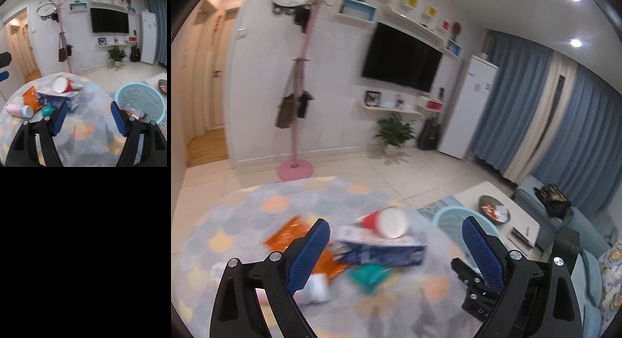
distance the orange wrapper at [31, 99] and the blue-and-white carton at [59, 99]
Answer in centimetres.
14.5 centimetres
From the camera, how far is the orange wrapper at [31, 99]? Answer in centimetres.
24.1 centimetres
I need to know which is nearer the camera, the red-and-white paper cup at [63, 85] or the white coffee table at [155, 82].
The red-and-white paper cup
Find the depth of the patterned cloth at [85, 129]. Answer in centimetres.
16.5 centimetres
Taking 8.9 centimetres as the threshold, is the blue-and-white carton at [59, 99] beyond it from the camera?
Yes
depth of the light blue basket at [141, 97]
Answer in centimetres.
37.7 centimetres
